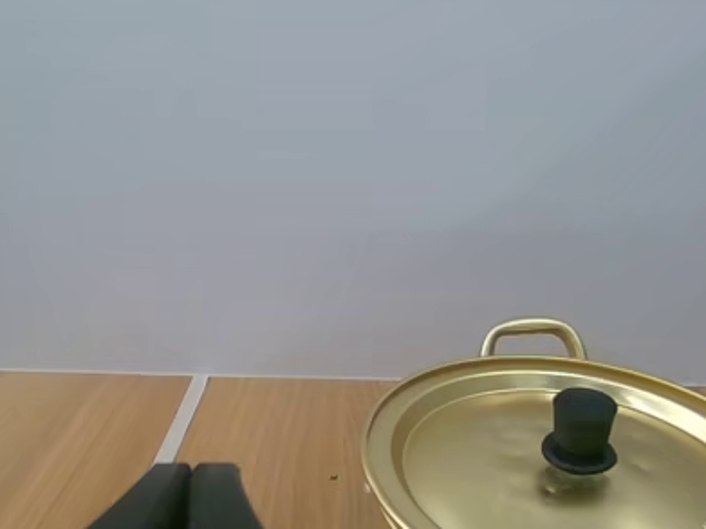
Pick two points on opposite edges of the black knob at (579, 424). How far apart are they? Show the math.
Real size ≈ 3.2 cm
Edges: (579, 389), (579, 473)
Size in the image = 473 - 389 = 84 px
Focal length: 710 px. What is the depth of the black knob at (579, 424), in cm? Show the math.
Distance = focal length × real size / size in the image = 710 × 3.2 / 84 = 27.0 cm
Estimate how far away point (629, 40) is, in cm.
39.1
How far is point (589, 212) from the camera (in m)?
0.435
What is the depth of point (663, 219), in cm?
43.0
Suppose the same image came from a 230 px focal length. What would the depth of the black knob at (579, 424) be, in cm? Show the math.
Distance = focal length × real size / size in the image = 230 × 3.2 / 84 = 8.8 cm
